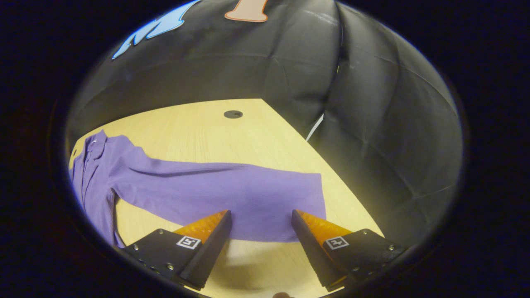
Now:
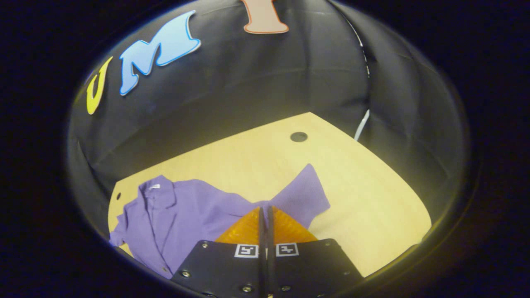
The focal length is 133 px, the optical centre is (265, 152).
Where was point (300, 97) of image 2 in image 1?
[253, 81]
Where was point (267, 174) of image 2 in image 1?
[179, 138]
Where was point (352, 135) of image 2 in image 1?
[302, 133]
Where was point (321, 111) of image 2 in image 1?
[273, 100]
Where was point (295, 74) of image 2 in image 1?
[254, 58]
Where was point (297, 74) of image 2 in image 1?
[257, 59]
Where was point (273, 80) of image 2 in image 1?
[230, 60]
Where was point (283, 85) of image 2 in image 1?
[238, 67]
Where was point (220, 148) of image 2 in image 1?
[159, 115]
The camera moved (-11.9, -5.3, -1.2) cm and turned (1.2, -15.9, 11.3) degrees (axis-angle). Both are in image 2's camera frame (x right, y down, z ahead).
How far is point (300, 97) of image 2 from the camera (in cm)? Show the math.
In image 1: (253, 81)
Lens distortion: too large to triangulate
Estimated depth ≈ 47.3 cm
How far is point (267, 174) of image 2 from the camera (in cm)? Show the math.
In image 1: (179, 138)
Lens distortion: too large to triangulate
Estimated depth ≈ 29.5 cm
